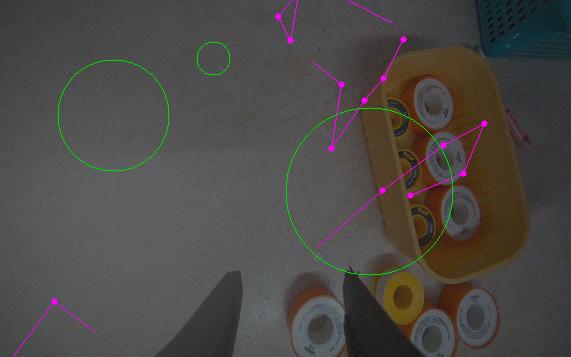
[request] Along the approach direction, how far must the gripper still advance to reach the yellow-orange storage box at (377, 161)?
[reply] About 16.1 centimeters along the axis.
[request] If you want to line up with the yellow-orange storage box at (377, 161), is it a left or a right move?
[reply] Right.
